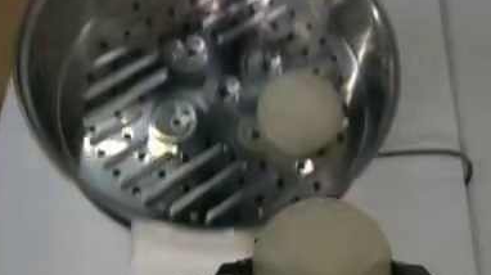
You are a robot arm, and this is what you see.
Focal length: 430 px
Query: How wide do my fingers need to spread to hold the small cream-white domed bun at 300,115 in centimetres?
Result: 7.5 cm
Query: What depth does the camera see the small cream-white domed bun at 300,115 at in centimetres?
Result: 36.3 cm
